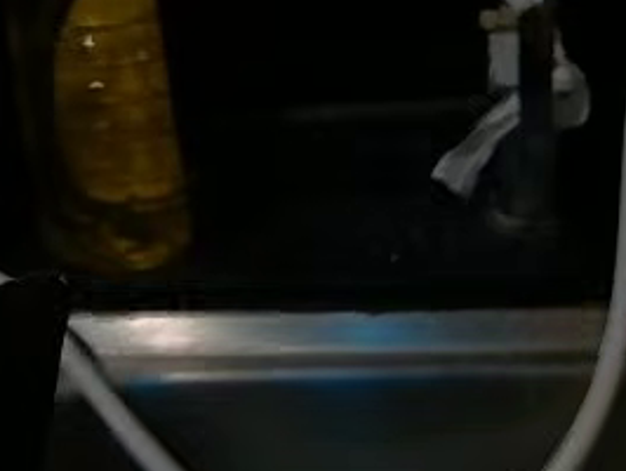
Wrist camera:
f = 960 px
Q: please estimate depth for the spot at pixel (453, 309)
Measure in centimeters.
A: 43.5
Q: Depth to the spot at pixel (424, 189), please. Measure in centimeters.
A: 50.1
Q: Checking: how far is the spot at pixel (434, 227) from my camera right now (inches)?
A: 18.7
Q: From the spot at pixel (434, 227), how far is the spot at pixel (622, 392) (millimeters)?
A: 118
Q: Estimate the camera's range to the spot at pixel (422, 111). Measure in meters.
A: 0.492
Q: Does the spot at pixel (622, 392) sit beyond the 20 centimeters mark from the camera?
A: yes
